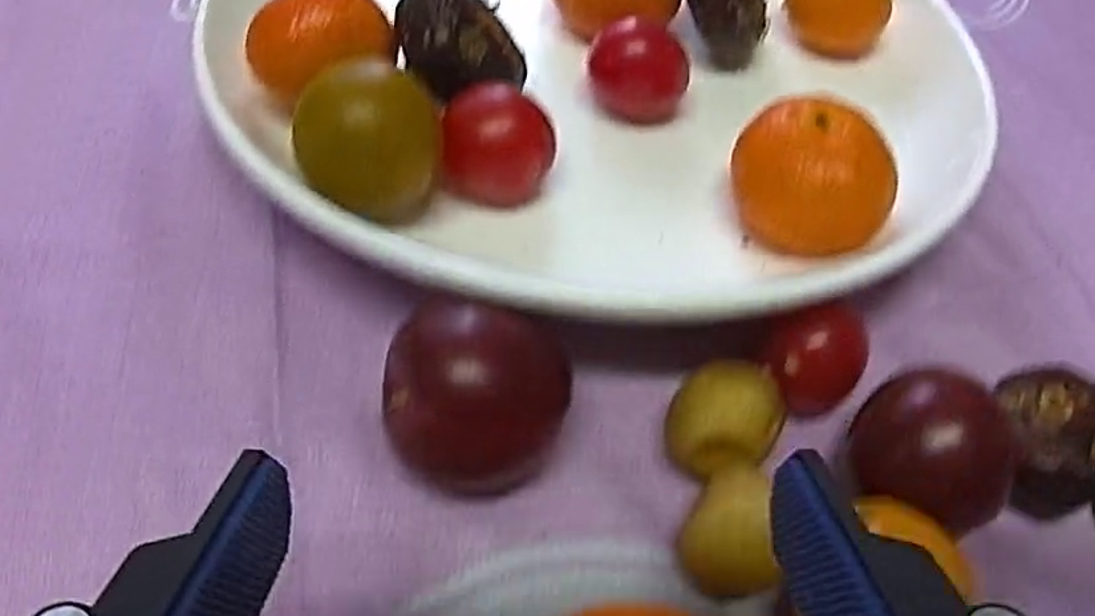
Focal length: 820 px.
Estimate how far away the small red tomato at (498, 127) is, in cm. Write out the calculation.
Real size: about 3.2 cm
Edges: (497, 206), (500, 83)
Apparent size = sqrt((500 - 497)^2 + (206 - 83)^2) = 123 px
Depth = focal length * real size / apparent size = 820 * 3.2 / 123 = 21.3 cm
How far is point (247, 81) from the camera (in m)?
0.22
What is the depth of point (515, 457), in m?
0.16
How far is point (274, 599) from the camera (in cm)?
15.5
